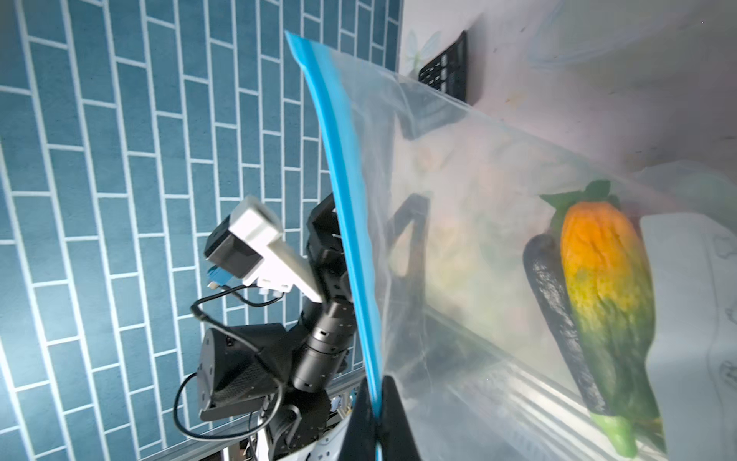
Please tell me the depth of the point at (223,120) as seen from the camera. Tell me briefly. 19.0 inches from the camera.
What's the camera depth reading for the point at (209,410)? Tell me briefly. That's 6.9 inches.
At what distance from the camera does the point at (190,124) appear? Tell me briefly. The depth is 18.0 inches.
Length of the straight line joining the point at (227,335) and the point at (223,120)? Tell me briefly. Roughly 17.1 inches in a straight line.
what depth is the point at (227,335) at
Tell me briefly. Roughly 7.6 inches.
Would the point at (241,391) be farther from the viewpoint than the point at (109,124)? no
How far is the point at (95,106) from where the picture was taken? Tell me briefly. Looks like 15.4 inches.
